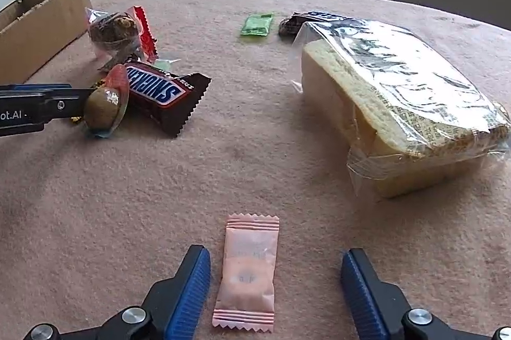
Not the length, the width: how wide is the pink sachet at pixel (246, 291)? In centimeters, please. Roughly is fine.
2 centimeters

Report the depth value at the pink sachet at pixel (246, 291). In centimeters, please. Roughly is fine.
12 centimeters

